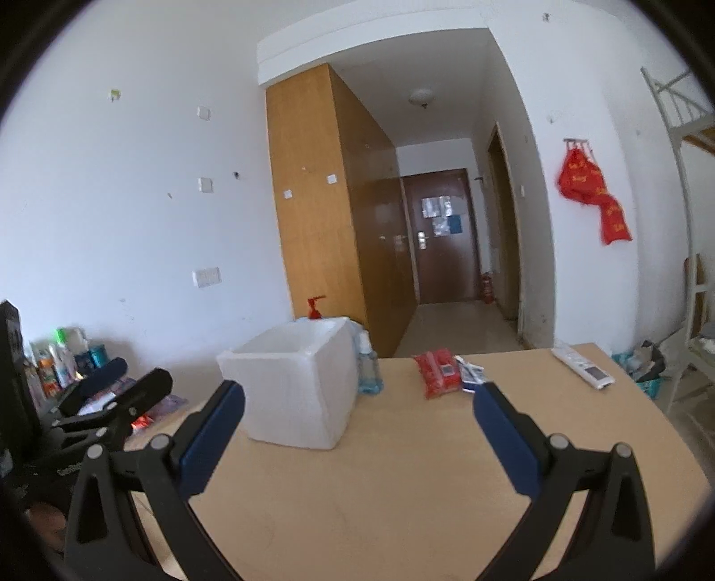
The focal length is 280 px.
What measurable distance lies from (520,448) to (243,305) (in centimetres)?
167.4

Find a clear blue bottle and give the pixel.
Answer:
(369, 366)

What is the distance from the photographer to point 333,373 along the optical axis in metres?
0.396

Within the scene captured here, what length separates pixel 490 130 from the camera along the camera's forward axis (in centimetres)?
211.3

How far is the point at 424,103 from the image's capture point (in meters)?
2.315

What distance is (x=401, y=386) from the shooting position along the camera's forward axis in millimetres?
530

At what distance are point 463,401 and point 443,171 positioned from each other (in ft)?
13.085

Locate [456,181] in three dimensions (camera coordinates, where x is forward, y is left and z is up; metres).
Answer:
(3.594, -1.453, 1.830)

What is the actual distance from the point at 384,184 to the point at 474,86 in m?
1.503

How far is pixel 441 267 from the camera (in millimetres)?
3972

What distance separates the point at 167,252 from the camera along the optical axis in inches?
41.74

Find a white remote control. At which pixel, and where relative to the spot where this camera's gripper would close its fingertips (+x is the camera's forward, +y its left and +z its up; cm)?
(583,368), offset (25.5, -43.2, -8.6)

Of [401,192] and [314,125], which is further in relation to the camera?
[401,192]

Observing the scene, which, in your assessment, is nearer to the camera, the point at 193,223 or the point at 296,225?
the point at 193,223

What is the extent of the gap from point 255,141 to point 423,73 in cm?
159.3

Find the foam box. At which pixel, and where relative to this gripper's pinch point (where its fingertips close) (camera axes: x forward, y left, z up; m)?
[295, 384], offset (0.218, 0.085, -0.070)

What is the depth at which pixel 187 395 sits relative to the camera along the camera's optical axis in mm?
1099

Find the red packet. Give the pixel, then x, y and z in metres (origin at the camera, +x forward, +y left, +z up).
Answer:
(437, 373), at (0.483, -0.146, -0.127)

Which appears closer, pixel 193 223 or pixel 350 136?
pixel 193 223

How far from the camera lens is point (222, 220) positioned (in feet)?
4.612

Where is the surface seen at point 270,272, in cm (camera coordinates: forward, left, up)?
(182.7, 61.0, 22.3)
